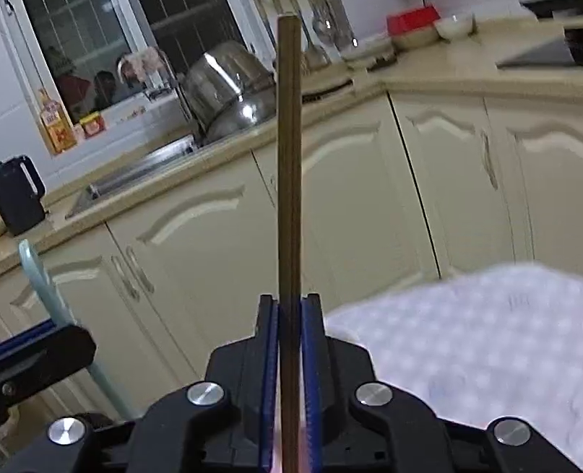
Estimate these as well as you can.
For the knife seen at <47, 293> and the white cloth seen at <575, 365>, whose distance to the camera is larger? Reply in plain English.

Between the knife seen at <47, 293> and the white cloth seen at <575, 365>, the object deeper in the scene is the white cloth.

Depth difference? the surface at <425, 216> vs. the surface at <19, 292>. No need to be exact. Reply in plain English.

Along the viewing axis, the surface at <425, 216> lies beyond the surface at <19, 292> by 33cm.

Judging from the image, how far is the knife seen at <47, 293> from the white cloth seen at <575, 365>? No need to be exact. Reply in plain English.

The distance separating the knife seen at <47, 293> and the white cloth seen at <575, 365> is roughly 35cm.

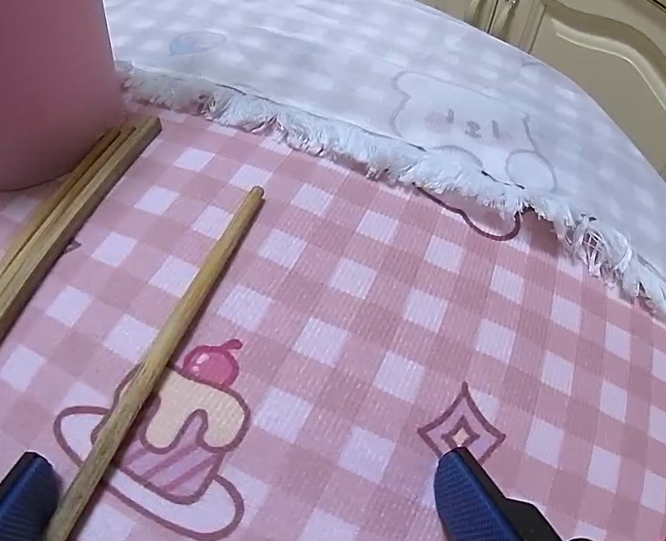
For the surface at <228, 137> and the single chopstick seen at <165, 355>, whose distance to the camera is larger? Reply in plain English.

Between the surface at <228, 137> and the single chopstick seen at <165, 355>, the object deeper in the scene is the surface at <228, 137>.

Judging from the image, how far is the surface at <468, 421> from the single chopstick seen at <165, 355>? No need to be exact. Reply in plain English.

The distance separating the surface at <468, 421> and the single chopstick seen at <165, 355> is roughly 9cm.

